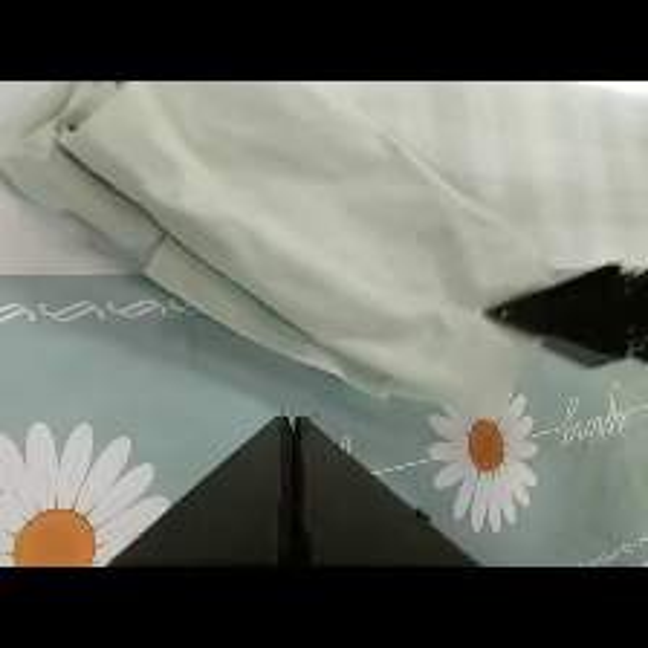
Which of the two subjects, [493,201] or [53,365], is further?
[493,201]

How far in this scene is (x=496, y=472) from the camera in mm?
501

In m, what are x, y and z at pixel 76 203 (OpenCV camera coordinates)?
(-0.114, -0.067, 0.352)

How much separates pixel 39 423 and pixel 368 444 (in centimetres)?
20.2

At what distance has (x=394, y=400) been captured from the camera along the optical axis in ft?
1.499

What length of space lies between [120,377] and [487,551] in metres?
0.287

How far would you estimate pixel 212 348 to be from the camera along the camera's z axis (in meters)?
0.385

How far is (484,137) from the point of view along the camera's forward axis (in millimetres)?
555

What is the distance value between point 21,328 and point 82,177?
85 mm

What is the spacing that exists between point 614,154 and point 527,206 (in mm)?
162

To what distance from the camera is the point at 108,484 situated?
0.339 m

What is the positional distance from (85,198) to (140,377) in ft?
0.316

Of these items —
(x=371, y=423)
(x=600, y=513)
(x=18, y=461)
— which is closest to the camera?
(x=18, y=461)

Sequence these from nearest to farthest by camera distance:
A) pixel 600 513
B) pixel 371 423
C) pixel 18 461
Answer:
1. pixel 18 461
2. pixel 371 423
3. pixel 600 513

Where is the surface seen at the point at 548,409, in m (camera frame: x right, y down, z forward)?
(0.194, 0.059, 0.548)

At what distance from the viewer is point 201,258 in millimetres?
387

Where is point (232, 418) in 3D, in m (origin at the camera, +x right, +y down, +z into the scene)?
(-0.038, 0.046, 0.385)

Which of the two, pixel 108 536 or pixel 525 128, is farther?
pixel 525 128

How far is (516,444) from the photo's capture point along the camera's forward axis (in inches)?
20.46

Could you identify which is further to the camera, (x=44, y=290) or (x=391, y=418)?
(x=391, y=418)

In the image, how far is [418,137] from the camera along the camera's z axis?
50.9 cm

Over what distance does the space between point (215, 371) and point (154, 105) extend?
151 mm

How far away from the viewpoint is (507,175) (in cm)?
56.5
